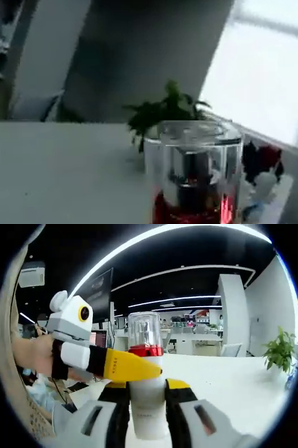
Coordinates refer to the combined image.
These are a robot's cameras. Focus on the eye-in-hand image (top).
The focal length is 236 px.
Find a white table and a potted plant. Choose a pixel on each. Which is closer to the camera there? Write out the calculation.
White table: pixel (6, 187), depth ≈ 51.4 cm
Potted plant: pixel (167, 107), depth ≈ 104.2 cm
Compare the depths: 51.4 < 104.2
Answer: white table
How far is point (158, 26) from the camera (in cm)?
267.2
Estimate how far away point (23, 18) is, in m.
2.044
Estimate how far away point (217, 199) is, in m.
0.088
